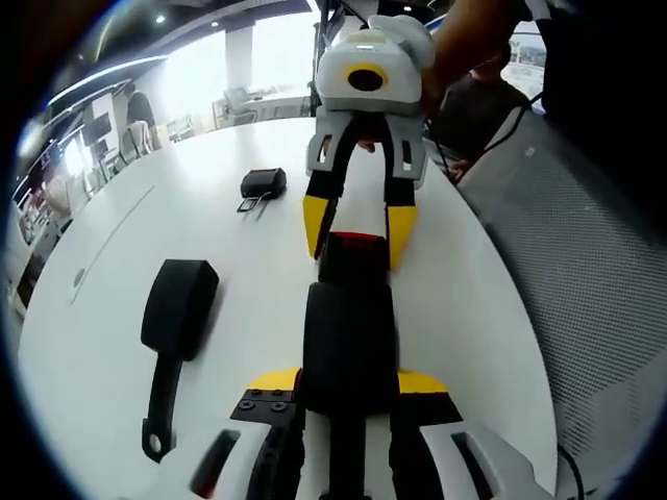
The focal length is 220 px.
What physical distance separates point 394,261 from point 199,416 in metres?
0.178

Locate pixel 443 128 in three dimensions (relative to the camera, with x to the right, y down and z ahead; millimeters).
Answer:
(405, -564, 702)

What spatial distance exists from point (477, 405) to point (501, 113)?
863mm

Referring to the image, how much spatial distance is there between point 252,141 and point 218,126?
14.510 ft

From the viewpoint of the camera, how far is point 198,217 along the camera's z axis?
22.3 centimetres

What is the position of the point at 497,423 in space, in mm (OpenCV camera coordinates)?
(103, 105, 93)

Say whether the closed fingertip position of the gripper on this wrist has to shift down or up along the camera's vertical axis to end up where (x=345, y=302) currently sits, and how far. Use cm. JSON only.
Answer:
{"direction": "up", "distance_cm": 4.0}

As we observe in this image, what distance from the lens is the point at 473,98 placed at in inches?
21.79

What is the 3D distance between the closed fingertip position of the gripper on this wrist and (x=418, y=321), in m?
0.062

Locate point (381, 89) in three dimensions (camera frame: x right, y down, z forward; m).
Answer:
(0.027, -0.126, 0.116)

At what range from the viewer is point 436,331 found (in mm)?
142

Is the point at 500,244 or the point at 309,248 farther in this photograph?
the point at 500,244

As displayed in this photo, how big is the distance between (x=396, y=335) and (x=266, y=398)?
95 millimetres

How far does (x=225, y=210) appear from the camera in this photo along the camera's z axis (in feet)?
0.754

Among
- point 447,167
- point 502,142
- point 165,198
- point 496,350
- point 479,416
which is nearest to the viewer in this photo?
point 479,416

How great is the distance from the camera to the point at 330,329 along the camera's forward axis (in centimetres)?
10.9

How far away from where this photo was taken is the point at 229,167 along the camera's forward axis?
321 mm

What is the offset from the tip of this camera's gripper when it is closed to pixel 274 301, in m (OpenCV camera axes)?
(-0.054, -0.033, 0.039)

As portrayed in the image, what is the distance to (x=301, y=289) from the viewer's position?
16.3 centimetres

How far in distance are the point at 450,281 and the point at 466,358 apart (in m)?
0.068

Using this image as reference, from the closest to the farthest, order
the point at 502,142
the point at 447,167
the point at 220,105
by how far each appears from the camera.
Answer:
the point at 502,142 → the point at 447,167 → the point at 220,105

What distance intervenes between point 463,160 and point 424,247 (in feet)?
1.903

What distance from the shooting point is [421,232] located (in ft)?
0.694

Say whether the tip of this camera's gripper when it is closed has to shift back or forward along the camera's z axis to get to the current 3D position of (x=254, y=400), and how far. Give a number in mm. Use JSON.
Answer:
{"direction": "back", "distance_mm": 46}

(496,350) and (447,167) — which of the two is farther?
(447,167)

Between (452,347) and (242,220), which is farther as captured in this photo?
(242,220)

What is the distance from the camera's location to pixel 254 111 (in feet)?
5.471
